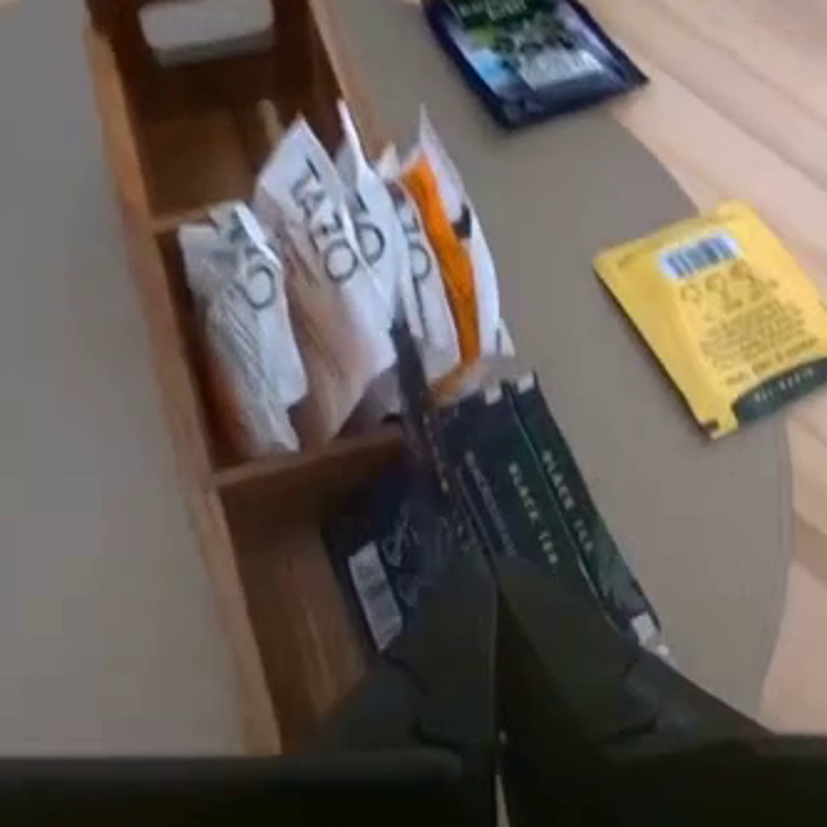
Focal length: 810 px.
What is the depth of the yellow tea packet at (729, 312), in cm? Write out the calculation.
Actual size ≈ 7.4 cm
Edges: (671, 227), (790, 401)
Size in pixels = sqrt((790 - 671)^2 + (401 - 227)^2) = 211 px
Distance from the camera = focal length * actual size / size in pixels = 810 * 7.4 / 211 = 28.4 cm
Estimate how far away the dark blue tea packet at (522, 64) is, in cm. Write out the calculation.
Actual size ≈ 7.0 cm
Edges: (458, 64), (634, 64)
Size in pixels = 634 - 458 = 176 px
Distance from the camera = focal length * actual size / size in pixels = 810 * 7.0 / 176 = 32.2 cm
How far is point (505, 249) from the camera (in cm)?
28.7
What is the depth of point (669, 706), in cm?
6.5
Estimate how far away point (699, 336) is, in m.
0.27
